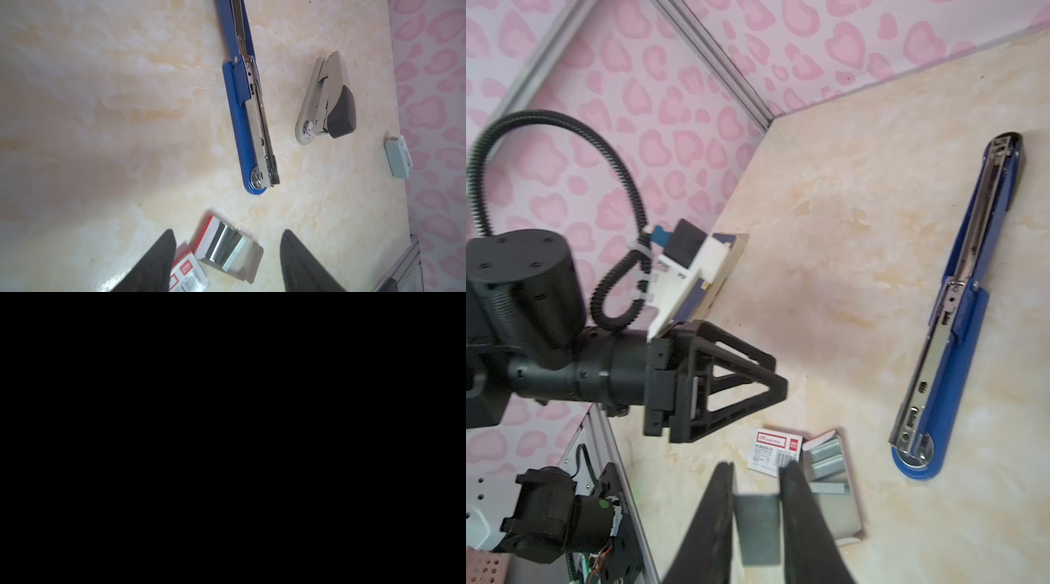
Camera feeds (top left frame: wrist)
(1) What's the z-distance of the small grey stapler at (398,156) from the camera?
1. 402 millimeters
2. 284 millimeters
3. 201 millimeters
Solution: 1
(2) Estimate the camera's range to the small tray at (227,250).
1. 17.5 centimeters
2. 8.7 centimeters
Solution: 1
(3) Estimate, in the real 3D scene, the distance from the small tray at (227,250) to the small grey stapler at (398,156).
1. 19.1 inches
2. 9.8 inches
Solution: 1
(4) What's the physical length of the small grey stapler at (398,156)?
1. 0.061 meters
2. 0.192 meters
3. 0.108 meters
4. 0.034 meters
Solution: 3
